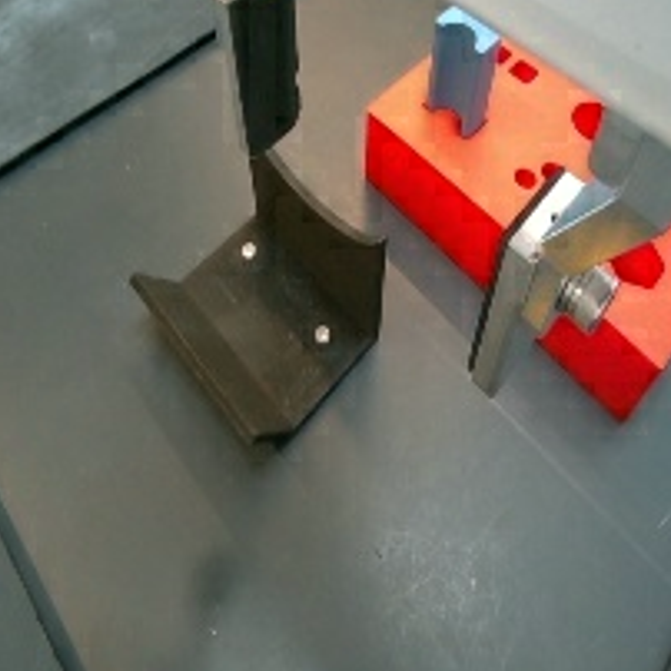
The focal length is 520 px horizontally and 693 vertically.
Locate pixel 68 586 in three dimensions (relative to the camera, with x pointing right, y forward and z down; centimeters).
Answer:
(-14.5, 28.4, 10.2)

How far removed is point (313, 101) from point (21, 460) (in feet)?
1.00

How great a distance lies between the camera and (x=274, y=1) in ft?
0.48

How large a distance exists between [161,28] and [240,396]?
30.7 cm

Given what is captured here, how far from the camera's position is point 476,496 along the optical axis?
0.989 feet

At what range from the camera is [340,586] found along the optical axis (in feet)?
0.92

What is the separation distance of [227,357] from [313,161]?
0.517 ft

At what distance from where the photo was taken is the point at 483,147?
1.163 ft

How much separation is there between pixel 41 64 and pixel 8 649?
34.2cm

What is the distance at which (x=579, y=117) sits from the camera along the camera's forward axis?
15.03 inches

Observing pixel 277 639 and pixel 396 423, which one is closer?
pixel 277 639

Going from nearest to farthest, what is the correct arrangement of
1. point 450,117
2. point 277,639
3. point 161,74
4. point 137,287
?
point 277,639, point 137,287, point 450,117, point 161,74

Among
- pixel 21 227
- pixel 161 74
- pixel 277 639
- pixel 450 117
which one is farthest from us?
pixel 161 74

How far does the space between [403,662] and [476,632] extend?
4.0cm

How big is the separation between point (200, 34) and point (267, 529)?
14.25 inches

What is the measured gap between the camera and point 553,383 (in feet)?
1.09

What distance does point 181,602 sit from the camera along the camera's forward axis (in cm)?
27.9

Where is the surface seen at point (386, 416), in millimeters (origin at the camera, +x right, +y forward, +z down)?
(32, 324, 38)

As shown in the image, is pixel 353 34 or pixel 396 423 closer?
pixel 396 423

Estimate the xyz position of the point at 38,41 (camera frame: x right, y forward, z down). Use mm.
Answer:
(-244, 425, -181)

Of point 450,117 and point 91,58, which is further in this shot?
point 91,58

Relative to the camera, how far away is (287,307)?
1.156 ft

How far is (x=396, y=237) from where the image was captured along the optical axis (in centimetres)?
38.6
